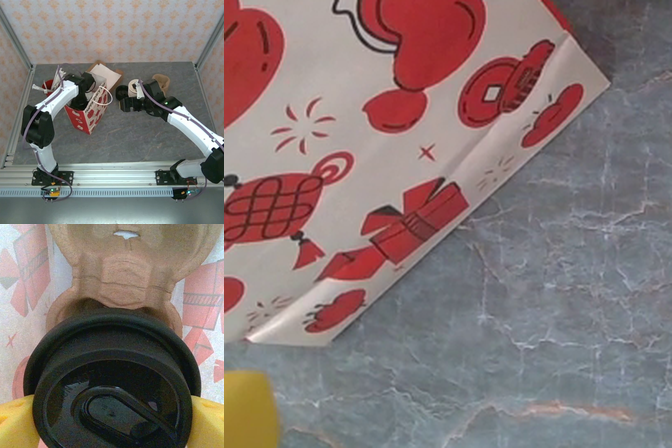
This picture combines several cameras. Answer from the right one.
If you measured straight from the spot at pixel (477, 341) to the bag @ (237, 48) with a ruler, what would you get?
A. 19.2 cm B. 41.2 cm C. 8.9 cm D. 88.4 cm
A.
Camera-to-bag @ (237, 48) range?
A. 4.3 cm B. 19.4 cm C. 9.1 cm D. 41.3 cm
B.
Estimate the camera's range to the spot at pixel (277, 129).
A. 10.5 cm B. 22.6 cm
B.
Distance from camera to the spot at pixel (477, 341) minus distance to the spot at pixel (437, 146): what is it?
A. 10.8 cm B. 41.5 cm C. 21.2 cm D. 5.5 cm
D.
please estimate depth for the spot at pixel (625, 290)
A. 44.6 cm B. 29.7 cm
B.
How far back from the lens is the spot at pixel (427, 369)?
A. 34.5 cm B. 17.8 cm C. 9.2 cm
A.
